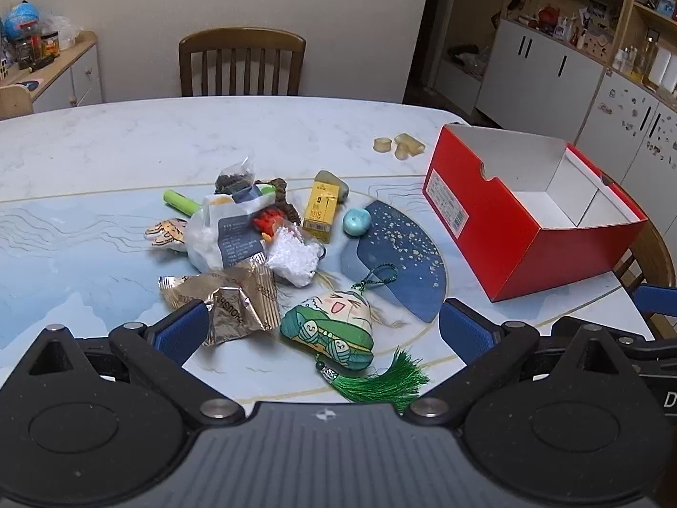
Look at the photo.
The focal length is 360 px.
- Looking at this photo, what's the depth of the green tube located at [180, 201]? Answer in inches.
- Approximately 15.5 in.
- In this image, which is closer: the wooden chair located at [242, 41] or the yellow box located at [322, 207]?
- The yellow box, I think.
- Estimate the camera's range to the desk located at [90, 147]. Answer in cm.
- 48.3 cm.
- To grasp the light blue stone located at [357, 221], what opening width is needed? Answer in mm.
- About 33 mm across.
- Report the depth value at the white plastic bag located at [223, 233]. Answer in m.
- 0.322 m, roughly.
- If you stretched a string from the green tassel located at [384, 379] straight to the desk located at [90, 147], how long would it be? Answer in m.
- Approximately 0.537 m.
